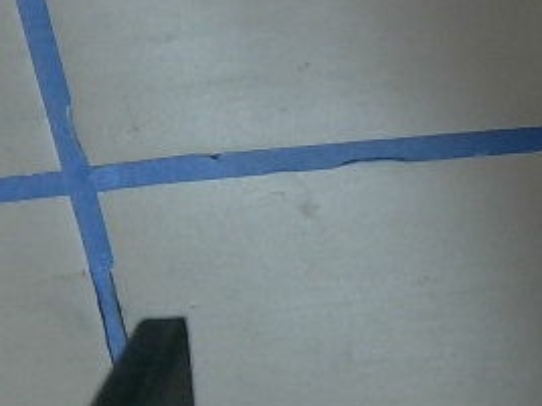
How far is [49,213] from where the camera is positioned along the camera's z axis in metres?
0.366

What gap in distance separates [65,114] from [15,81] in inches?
0.79

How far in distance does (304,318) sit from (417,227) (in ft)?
0.193

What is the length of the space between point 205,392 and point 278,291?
5.7 centimetres

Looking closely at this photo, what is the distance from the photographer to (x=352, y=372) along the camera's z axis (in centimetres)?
38.1

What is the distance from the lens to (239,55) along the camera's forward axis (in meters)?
0.327

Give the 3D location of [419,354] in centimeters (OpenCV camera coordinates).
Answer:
(5.8, 5.9, 37.3)

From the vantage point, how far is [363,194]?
34.5 cm

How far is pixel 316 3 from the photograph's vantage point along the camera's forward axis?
0.314 metres

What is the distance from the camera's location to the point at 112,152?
1.151ft

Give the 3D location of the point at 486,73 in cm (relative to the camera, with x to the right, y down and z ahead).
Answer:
(7.4, -4.4, 31.7)

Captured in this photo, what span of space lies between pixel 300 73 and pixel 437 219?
0.244 ft

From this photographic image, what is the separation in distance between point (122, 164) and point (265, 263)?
0.064 meters

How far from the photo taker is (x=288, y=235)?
0.356m

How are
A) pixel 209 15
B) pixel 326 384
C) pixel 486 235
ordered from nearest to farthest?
pixel 209 15 < pixel 486 235 < pixel 326 384

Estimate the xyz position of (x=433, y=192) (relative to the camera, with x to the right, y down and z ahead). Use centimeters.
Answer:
(5.9, -0.3, 34.0)

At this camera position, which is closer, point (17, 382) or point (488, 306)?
point (488, 306)

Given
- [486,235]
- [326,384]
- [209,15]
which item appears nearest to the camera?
[209,15]

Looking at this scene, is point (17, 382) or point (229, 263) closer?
point (229, 263)

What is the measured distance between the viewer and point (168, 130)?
344mm

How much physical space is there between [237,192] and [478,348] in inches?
4.40

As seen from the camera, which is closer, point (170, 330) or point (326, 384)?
point (170, 330)

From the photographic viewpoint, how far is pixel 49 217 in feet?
1.203
